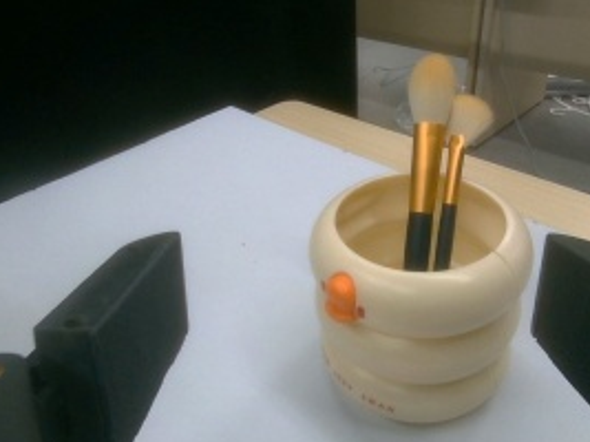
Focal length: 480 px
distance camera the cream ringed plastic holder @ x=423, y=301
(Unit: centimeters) 18.6
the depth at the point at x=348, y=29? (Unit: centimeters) 131.1
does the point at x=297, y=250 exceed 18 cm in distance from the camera Yes
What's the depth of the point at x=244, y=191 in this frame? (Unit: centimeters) 44.4
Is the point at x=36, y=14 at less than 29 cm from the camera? No
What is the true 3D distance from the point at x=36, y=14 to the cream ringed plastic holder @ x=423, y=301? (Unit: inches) 29.5
